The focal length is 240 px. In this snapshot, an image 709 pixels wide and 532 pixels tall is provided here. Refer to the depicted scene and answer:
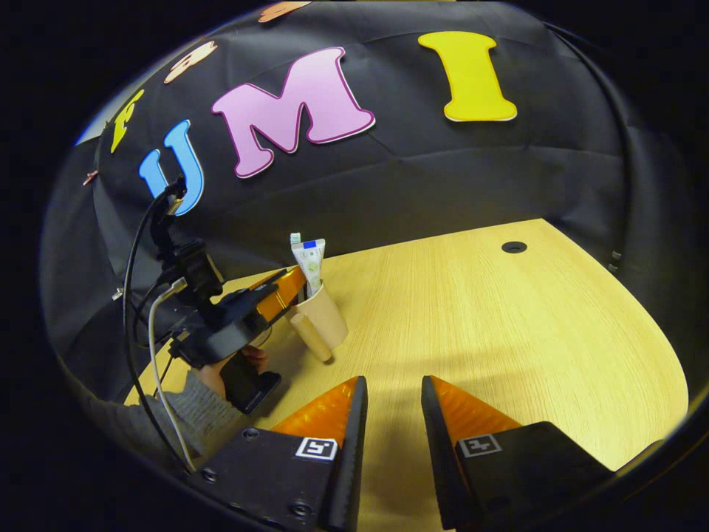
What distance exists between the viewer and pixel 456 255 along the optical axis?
1.396 feet

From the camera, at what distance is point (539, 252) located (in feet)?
1.05

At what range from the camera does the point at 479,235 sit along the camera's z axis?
0.47 metres

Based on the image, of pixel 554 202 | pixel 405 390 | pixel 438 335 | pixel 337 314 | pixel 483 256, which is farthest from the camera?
pixel 554 202

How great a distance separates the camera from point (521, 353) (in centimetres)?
18.4

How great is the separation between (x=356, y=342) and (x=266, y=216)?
0.47m

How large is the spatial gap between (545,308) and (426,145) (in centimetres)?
41.7

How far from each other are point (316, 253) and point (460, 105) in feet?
1.47

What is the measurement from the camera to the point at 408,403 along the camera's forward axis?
19.4 centimetres

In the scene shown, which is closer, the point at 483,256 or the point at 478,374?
the point at 478,374

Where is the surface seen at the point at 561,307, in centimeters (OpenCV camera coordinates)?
(24.8, 5.7, 20.2)

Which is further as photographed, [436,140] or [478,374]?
[436,140]

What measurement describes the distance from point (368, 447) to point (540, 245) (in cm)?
44.6

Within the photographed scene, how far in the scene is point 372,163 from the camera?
0.47 metres

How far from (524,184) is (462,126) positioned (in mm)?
214

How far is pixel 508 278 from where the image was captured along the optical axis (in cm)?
30.0

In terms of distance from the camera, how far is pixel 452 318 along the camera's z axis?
0.914 ft

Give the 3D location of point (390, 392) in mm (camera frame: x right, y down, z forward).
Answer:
(33, 151, 215)

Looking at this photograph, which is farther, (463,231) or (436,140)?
(463,231)

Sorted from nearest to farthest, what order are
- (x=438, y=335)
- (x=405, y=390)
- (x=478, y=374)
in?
(x=478, y=374), (x=405, y=390), (x=438, y=335)

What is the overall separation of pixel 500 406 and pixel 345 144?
1.830 feet

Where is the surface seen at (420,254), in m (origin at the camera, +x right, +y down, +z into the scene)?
(0.139, -0.028, 0.486)

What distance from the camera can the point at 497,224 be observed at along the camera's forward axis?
500mm
